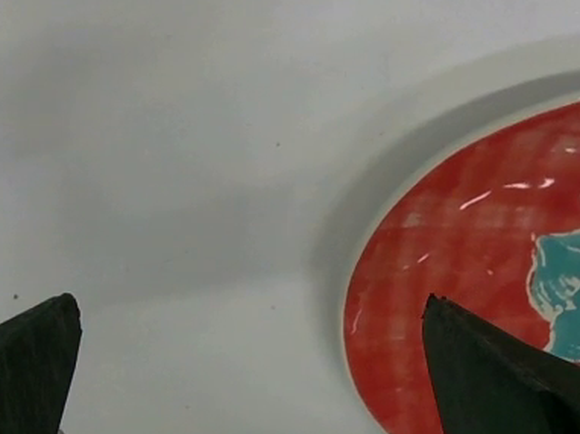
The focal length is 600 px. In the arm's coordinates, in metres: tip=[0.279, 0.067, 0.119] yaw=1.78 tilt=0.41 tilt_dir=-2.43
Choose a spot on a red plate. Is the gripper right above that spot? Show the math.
Red plate: pixel (457, 239)
Going straight down, the gripper lands at: (313, 148)
Error right in the image ≈ 0.061 m
Error up in the image ≈ -0.030 m
Image right, in the arm's axes = (cos(yaw), sin(yaw)) = (cos(1.78), sin(1.78)) = (-0.208, 0.978)
Image up, in the arm's axes = (-sin(yaw), cos(yaw)) = (-0.978, -0.208)
Move = error right · image right + error up · image up = 0.061 · (-0.208, 0.978) + (-0.030) · (-0.978, -0.208) = (0.017, 0.066) m
Target = tip + move = (0.279, 0.067) + (0.017, 0.066) = (0.296, 0.133) m
Distance to move = √(0.017² + 0.066²) = 0.068 m
Lined up (within 0.02 m)? 0.068 ≥ 0.02, so no
